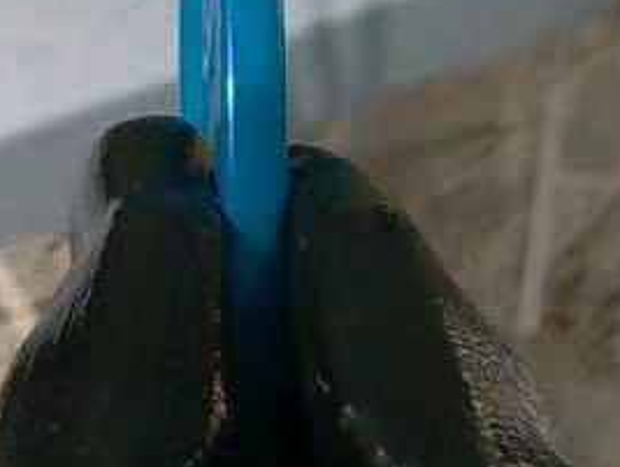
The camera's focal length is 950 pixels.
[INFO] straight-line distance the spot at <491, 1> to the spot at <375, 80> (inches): 2.2
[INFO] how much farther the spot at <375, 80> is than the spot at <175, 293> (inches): 10.6
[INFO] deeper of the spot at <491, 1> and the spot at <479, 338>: spot at <491, 1>
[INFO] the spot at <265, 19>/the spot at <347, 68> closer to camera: spot at <265, 19>
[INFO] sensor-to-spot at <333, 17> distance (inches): 12.4
